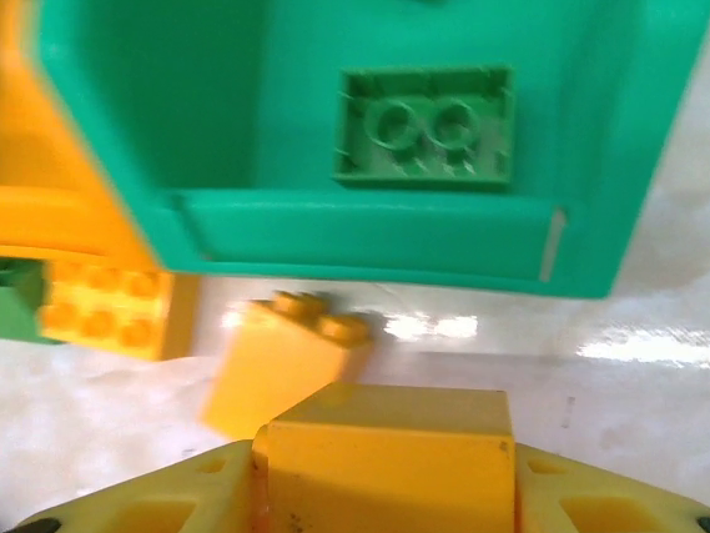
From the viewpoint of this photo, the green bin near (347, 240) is 12.2 cm away.
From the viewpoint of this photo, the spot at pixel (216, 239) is 13.1 cm away.
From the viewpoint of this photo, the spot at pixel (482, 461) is 7.0 cm away.
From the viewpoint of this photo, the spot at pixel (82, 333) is 16.6 cm away.
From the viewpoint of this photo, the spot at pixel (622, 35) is 8.0 cm away.
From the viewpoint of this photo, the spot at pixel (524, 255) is 11.2 cm away.
